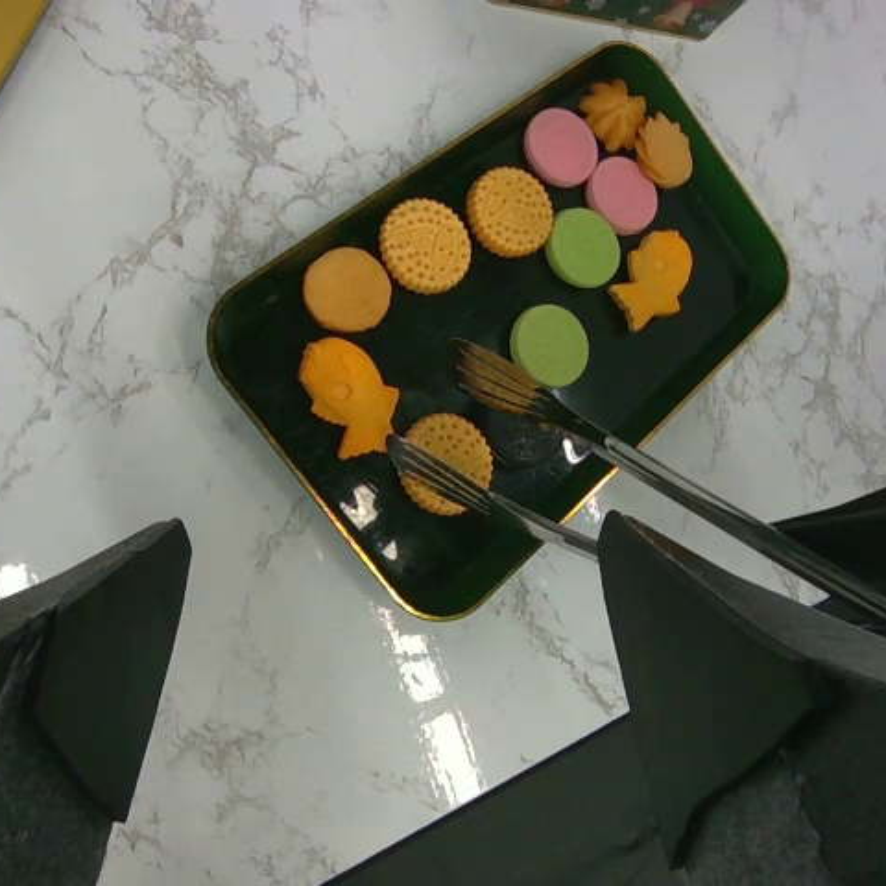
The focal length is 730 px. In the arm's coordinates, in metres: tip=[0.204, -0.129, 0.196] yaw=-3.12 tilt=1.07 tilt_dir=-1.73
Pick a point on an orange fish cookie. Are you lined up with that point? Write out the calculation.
Orange fish cookie: pixel (347, 392)
Where the gripper would land if lowered straight down: (264, 553)
Error right in the picture ≈ 0.034 m
Error up in the picture ≈ 0.071 m
Picture right, in the arm's axes = (cos(yaw), sin(yaw)) = (cos(-3.12), sin(-3.12)) = (-1.000, -0.022)
Picture up, in the arm's axes = (-sin(yaw), cos(yaw)) = (0.022, -1.000)
Move = error right * picture right + error up * picture up = 0.034 * (-1.000, -0.022) + 0.071 * (0.022, -1.000) = (-0.032, -0.072) m
Goal = tip + move = (0.204, -0.129) + (-0.032, -0.072) = (0.172, -0.201) m
Length of the move = sqrt((-0.032)^2 + (-0.072)^2) = 0.079 m
Lined up (within 0.02 m)? 0.079 >= 0.02, so no
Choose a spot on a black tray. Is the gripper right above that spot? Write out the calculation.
Black tray: pixel (438, 563)
Where the gripper would land if lowered straight down: (264, 553)
Error right in the picture ≈ 0.084 m
Error up in the picture ≈ -0.006 m
Picture right, in the arm's axes = (cos(yaw), sin(yaw)) = (cos(-3.12), sin(-3.12)) = (-1.000, -0.022)
Picture up, in the arm's axes = (-sin(yaw), cos(yaw)) = (0.022, -1.000)
Move = error right * picture right + error up * picture up = 0.084 * (-1.000, -0.022) + (-0.006) * (0.022, -1.000) = (-0.084, 0.004) m
Goal = tip + move = (0.204, -0.129) + (-0.084, 0.004) = (0.120, -0.125) m
Length of the move = sqrt((-0.084)^2 + 0.004^2) = 0.084 m
Lined up (within 0.02 m)? 0.084 >= 0.02, so no
